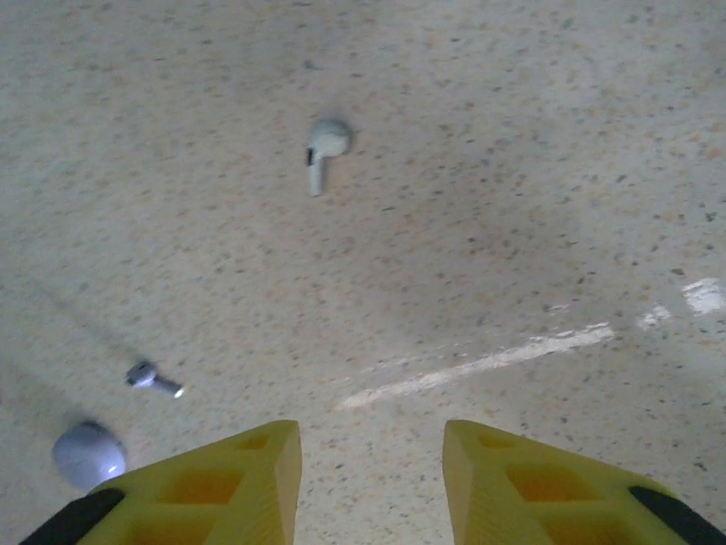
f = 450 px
Q: Checking: how far is the lavender charging case at 89,452 from the purple earbud at 153,378 (cm)?
A: Around 7.9 centimeters.
Q: Point 529,30 is how far from point 251,286 (cm)?
A: Around 16.7 centimeters.
Q: Point 441,427 and the lavender charging case at 89,452: which of them is farther from the lens?
A: The lavender charging case at 89,452.
Q: How much distance separates the camera from the purple earbud at 153,378 (cm)?
A: Around 26.7 centimeters.
Q: What's the camera's distance to point 529,30 (cm)?
A: Around 15.9 centimeters.
Q: How far does point 25,133 lie from the point of view of this shot (cm)?
A: Around 23.7 centimeters.
Q: Please determine how far apart point 439,477 and point 25,133 are. Measure in cm.
A: Around 29.0 centimeters.
Q: Tell me the distance from the camera to point 202,201. Measure in cm.
A: Around 22.1 centimeters.
